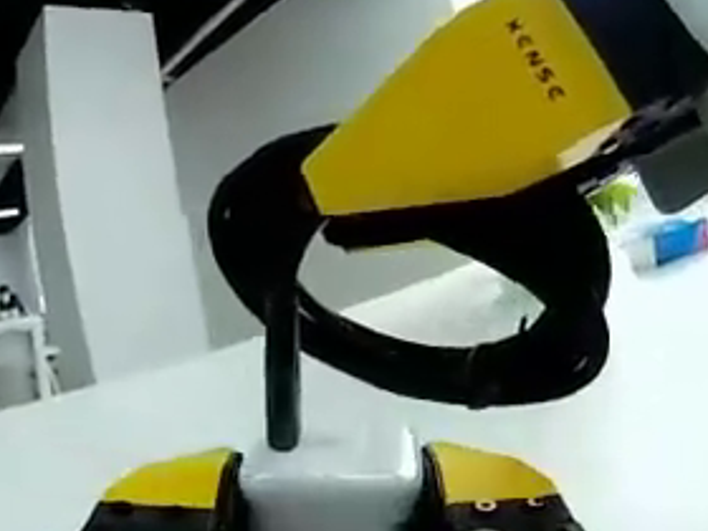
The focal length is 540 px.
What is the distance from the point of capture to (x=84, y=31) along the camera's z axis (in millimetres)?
2615

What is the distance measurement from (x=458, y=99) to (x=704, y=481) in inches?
9.81

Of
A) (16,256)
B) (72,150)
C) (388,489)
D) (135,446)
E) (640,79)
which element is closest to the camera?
(640,79)

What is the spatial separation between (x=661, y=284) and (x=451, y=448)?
2.292 ft

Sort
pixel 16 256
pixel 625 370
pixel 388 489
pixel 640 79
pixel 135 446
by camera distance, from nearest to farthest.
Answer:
pixel 640 79
pixel 388 489
pixel 625 370
pixel 135 446
pixel 16 256

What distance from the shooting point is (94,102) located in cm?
263.6

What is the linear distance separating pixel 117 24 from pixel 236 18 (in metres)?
0.79

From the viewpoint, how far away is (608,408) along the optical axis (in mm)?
345

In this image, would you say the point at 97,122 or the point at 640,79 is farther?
the point at 97,122

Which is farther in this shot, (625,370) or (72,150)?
(72,150)

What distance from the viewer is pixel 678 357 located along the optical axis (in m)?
0.39

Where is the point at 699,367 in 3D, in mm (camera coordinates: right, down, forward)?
(267, 86, 349)

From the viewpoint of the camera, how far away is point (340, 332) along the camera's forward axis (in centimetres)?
12.6

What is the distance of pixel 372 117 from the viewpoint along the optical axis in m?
0.08

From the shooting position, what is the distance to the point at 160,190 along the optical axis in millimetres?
2869

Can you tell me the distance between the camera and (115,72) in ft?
9.01

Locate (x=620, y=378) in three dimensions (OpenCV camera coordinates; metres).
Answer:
(0.217, 0.095, 0.392)

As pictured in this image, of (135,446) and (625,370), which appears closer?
(625,370)

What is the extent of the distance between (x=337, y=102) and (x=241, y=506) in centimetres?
284.1

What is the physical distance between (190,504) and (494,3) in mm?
96

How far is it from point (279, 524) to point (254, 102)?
330.1 cm

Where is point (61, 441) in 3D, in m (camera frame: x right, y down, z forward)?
(-0.328, 0.211, 0.527)

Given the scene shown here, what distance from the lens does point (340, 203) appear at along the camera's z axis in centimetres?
8.5
